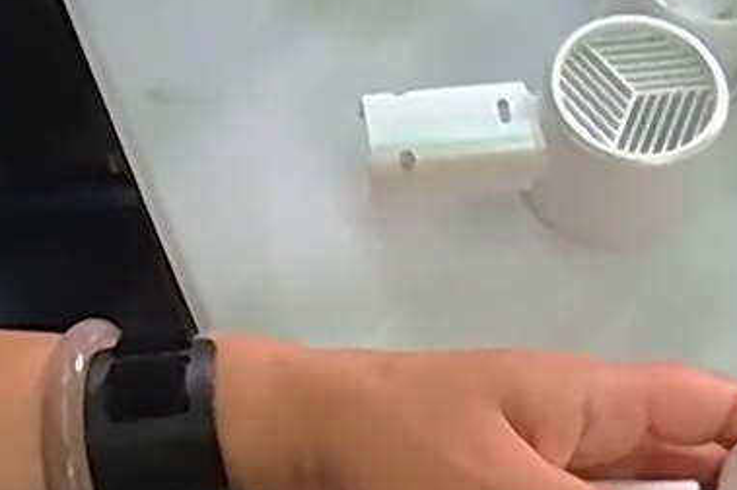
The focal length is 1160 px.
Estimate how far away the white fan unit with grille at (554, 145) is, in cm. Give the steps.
Opposite edges: (374, 181), (719, 67)
Real span: about 11.9 cm
Span in pixels = sqrt((719 - 374)^2 + (181 - 67)^2) = 363 px
Depth = focal length * real span / span in pixels = 1160 * 11.9 / 363 = 38.0 cm
